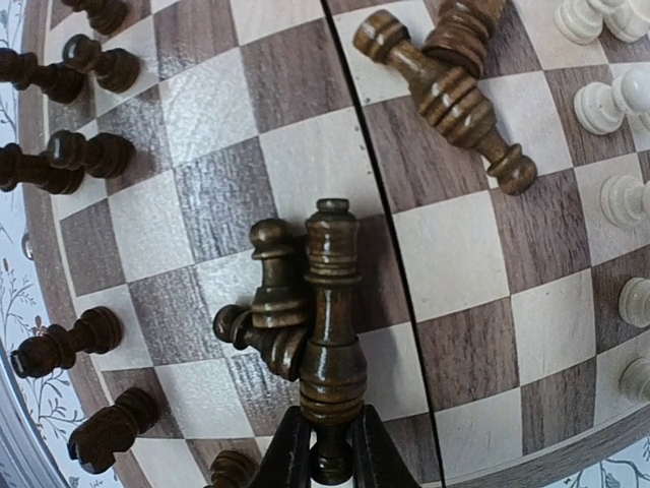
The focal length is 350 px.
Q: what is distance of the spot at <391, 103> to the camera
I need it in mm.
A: ~88 millimetres
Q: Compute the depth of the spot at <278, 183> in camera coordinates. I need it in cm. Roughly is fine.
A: ~9 centimetres
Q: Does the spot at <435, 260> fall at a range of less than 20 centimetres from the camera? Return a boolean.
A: true
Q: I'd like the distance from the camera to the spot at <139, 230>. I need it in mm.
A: ~102 millimetres
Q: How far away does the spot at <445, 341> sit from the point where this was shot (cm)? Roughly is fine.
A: ~9 centimetres
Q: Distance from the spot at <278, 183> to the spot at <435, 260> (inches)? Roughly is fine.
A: ~2 inches
